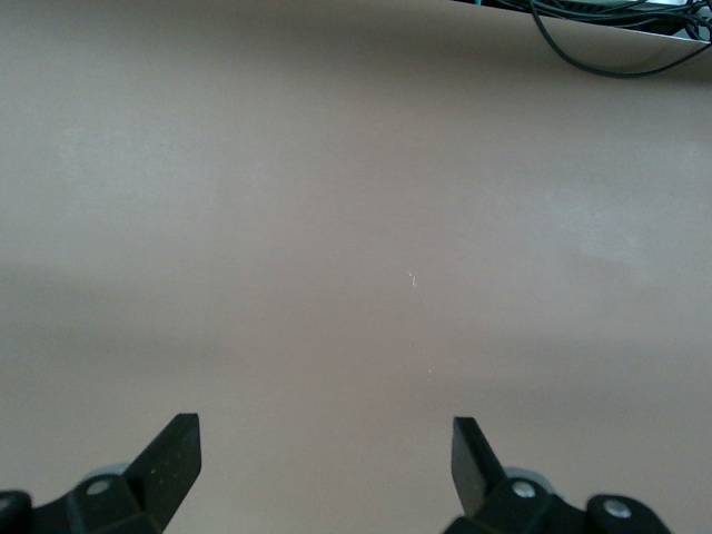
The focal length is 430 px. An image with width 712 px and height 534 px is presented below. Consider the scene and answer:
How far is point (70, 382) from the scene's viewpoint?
1.846 ft

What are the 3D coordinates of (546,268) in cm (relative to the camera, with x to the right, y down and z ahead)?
(24.7, 0.0, 56.4)

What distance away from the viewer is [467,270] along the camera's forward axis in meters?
0.56

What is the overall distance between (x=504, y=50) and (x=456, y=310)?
339 millimetres

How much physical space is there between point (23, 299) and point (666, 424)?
0.87 meters

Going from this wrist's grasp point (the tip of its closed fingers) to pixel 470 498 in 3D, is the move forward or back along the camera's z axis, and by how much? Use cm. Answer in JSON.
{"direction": "back", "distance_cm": 3.9}

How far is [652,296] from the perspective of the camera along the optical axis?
0.57m

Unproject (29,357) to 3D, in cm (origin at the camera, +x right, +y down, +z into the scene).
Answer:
(-43.2, 11.7, 55.9)

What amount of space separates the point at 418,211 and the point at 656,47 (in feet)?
1.21

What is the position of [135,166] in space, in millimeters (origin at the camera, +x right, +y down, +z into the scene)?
(-285, -131, 545)

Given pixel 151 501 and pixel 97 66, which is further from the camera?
pixel 97 66

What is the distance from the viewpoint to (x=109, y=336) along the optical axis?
56.0 centimetres

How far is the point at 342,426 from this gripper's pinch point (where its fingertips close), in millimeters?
437

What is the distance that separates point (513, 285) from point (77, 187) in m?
0.58

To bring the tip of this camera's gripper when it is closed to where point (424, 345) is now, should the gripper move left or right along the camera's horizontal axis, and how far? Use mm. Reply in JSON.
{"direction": "right", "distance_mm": 97}

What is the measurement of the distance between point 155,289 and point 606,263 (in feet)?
1.95

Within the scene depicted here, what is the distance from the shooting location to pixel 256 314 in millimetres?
561

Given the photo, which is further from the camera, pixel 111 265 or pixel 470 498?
pixel 111 265

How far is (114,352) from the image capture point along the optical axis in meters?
0.56

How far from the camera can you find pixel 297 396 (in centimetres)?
57.0

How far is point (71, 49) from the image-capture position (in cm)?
53.3

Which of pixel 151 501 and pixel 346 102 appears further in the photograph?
pixel 346 102

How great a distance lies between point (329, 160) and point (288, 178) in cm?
5.7

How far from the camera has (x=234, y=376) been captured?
0.57 m

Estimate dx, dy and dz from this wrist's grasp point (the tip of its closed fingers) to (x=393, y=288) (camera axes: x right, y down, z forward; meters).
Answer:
(0.056, -0.034, 0.398)
